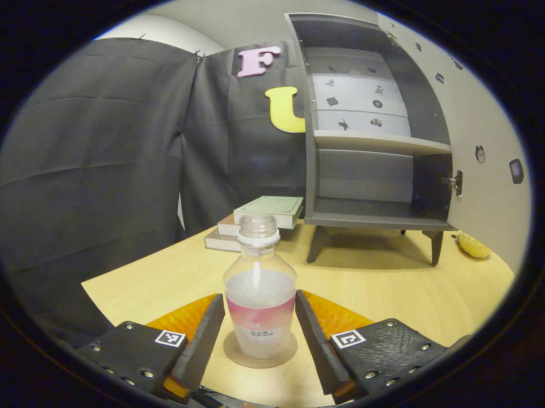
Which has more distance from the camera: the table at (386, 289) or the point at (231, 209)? The point at (231, 209)
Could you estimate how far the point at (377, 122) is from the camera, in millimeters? 559 millimeters
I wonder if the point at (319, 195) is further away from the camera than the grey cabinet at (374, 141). Yes
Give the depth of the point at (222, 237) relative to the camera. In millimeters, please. 534 millimeters
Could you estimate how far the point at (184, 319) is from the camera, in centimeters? 8.8 centimeters
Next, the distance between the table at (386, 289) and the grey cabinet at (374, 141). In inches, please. 15.2 inches
